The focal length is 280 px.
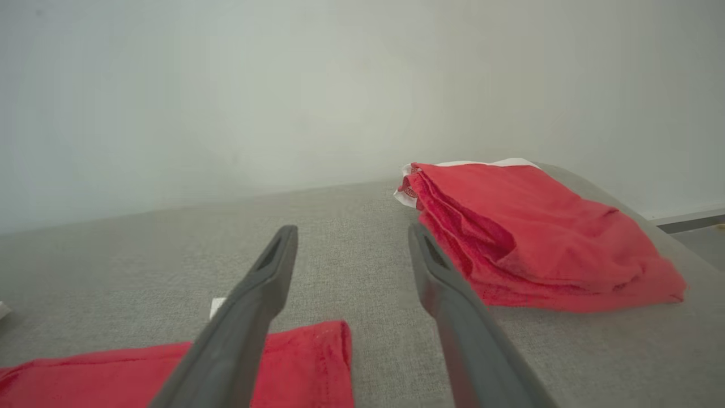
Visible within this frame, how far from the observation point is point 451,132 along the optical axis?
0.48 metres

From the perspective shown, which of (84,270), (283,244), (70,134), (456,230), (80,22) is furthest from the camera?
(70,134)

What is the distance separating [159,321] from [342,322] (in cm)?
13.2

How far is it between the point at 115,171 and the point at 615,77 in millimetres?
871

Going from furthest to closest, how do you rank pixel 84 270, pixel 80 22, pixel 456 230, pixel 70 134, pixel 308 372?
1. pixel 70 134
2. pixel 80 22
3. pixel 84 270
4. pixel 456 230
5. pixel 308 372

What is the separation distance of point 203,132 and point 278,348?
41.2 cm

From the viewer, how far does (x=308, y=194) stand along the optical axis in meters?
0.34

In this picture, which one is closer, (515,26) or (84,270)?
(84,270)

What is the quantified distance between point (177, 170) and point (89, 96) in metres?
0.15

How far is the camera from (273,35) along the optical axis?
0.38 metres

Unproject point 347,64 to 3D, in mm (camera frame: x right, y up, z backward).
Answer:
(-24, 241, -412)

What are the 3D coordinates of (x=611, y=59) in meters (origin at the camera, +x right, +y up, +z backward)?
(0.408, 0.275, -0.439)

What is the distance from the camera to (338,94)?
435 millimetres

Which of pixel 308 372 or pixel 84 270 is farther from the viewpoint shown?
pixel 84 270

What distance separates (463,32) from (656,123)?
440 mm

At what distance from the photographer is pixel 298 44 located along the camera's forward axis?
393 millimetres

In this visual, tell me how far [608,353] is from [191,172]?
57.3cm

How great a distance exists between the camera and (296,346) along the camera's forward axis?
0.17m

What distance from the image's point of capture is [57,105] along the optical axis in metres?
0.40

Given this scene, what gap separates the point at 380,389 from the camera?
5.96 inches

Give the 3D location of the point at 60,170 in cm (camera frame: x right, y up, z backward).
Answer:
(-51.9, 9.4, -45.2)

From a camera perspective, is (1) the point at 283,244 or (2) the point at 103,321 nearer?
(1) the point at 283,244

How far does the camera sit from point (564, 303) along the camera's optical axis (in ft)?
0.53
